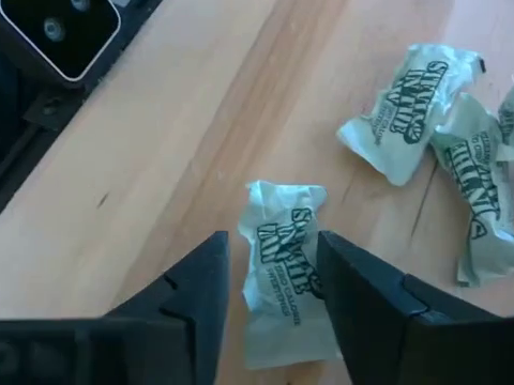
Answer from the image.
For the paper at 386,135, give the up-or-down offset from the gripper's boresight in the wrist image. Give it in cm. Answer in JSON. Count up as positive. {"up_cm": 3.2}
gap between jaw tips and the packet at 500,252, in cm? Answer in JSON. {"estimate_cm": 5.9}
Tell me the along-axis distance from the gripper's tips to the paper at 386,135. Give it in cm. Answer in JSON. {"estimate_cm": 2.1}
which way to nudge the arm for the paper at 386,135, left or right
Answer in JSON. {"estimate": "right"}
